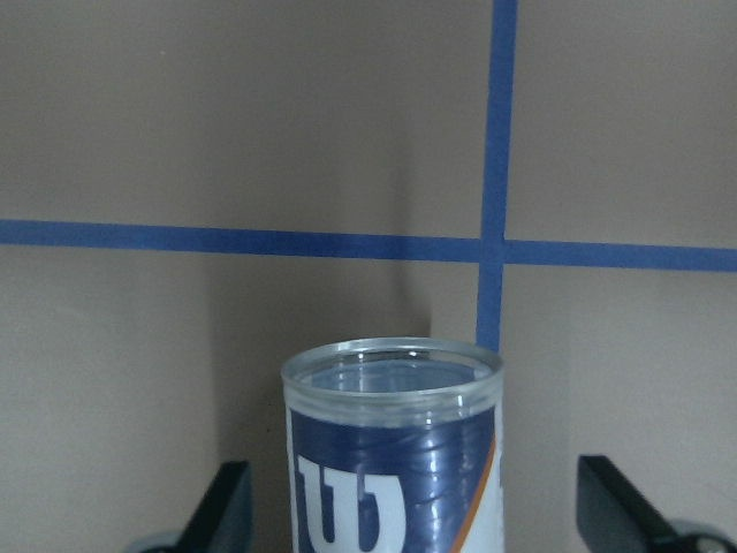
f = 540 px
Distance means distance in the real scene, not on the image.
distance the spot at pixel column 203, row 180 to the spot at pixel column 44, row 369	10.1 cm.
distance from camera to the spot at pixel column 36, row 476	21.9 cm.
direct distance the spot at pixel column 36, row 476–the spot at pixel column 465, row 342	18.6 cm.
camera-to-spot at pixel column 465, row 342 distance	22.2 cm.
